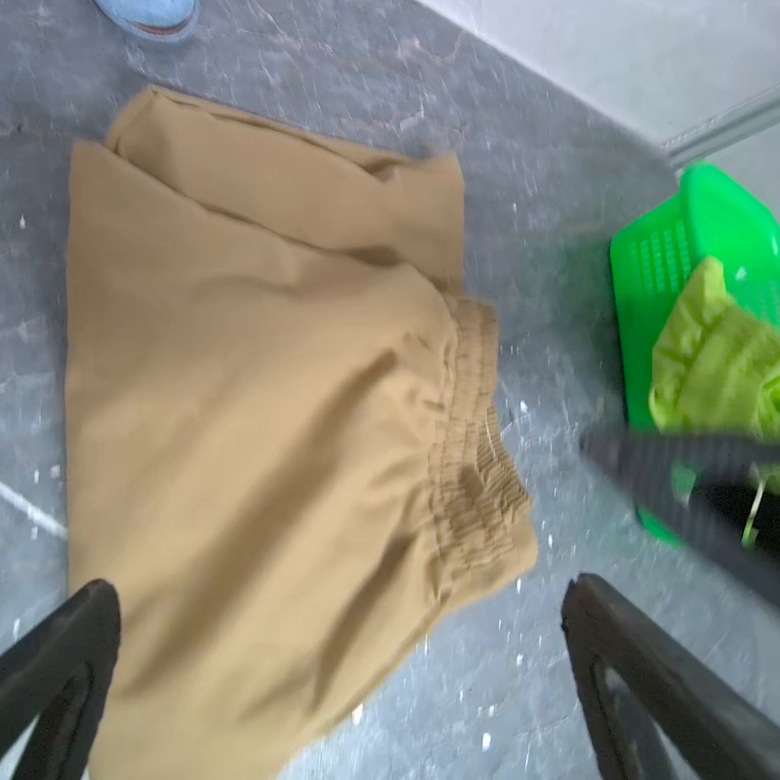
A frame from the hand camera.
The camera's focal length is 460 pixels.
Operator: Find: distance between gripper tips and the khaki cloth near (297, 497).
Options: 31.2cm | 14.4cm
Robot: 14.4cm
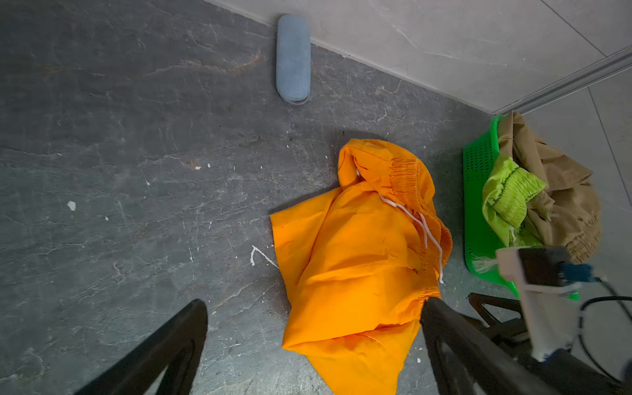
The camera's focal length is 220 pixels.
Operator: Find: distance between gripper tips and the frayed white drawstring.
Options: 30.5cm | 85.3cm | 51.0cm | 142.8cm
Robot: 30.5cm
